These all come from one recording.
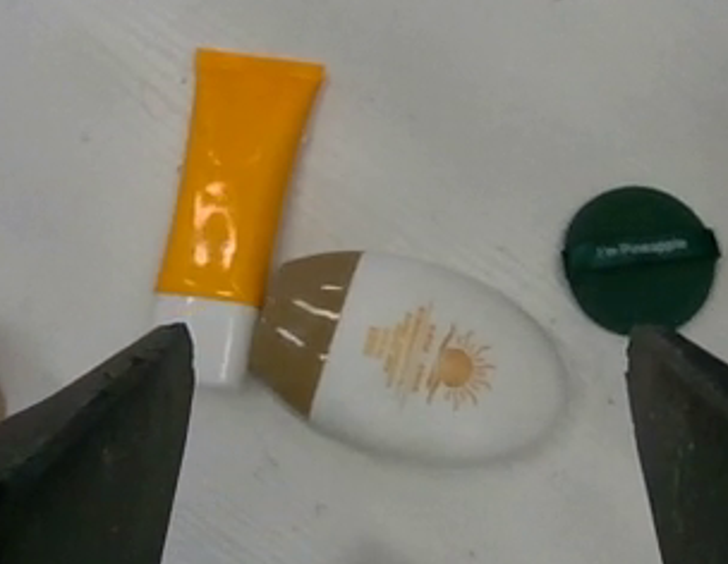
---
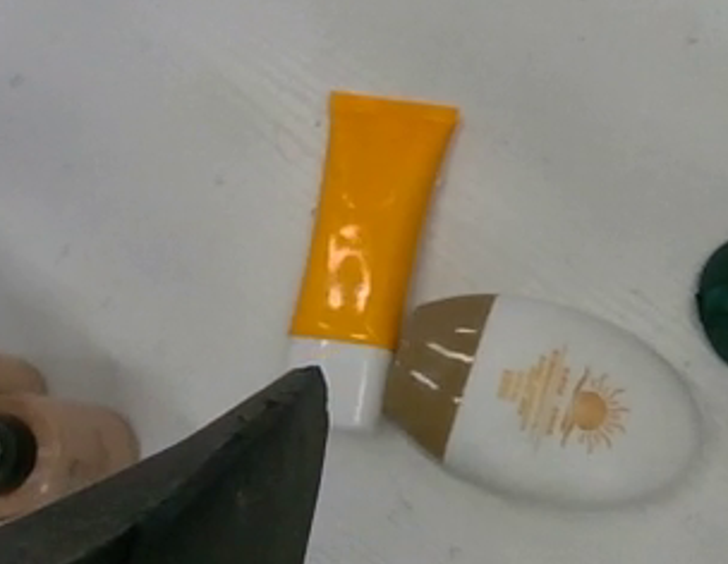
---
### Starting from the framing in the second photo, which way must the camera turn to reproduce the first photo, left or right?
right

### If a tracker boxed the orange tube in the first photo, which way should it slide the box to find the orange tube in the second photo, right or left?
right

